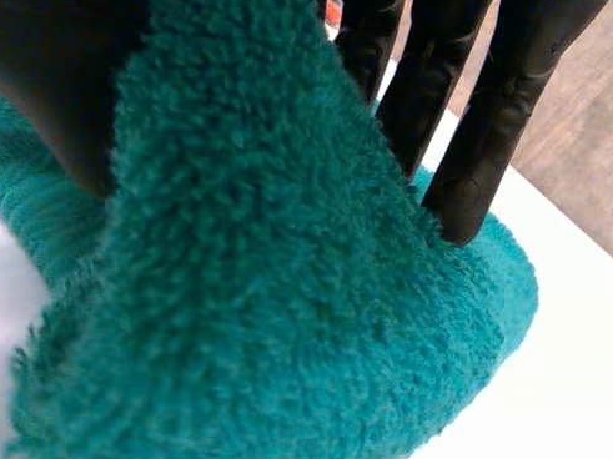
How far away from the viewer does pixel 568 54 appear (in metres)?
0.60

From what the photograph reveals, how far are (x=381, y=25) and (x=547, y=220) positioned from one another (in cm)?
44.0

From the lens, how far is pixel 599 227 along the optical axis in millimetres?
585

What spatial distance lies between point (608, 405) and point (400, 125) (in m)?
0.21

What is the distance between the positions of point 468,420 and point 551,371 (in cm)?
9.0

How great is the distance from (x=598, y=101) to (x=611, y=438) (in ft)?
1.58

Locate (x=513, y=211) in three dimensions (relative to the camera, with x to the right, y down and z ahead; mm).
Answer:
(186, -16, 442)

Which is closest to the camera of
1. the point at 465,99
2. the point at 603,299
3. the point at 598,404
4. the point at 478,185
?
the point at 478,185

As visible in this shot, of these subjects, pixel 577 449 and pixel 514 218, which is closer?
pixel 577 449

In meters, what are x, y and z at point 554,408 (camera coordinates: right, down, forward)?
(0.108, 0.078, 0.214)

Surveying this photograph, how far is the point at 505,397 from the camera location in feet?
0.65

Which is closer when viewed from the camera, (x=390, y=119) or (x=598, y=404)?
(x=390, y=119)

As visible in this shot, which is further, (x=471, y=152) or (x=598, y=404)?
(x=598, y=404)

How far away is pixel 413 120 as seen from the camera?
12.9 centimetres

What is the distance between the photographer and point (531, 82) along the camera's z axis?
0.373 ft

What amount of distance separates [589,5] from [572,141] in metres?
0.57

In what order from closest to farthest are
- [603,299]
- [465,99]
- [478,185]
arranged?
[478,185] < [603,299] < [465,99]

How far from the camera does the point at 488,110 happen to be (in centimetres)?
11.5

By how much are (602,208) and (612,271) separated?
0.10 meters

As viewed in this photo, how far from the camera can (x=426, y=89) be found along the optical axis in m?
0.13

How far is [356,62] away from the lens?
134mm

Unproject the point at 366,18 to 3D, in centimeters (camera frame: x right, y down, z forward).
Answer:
(1.6, -5.7, 13.2)

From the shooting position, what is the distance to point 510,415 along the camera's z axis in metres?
0.19
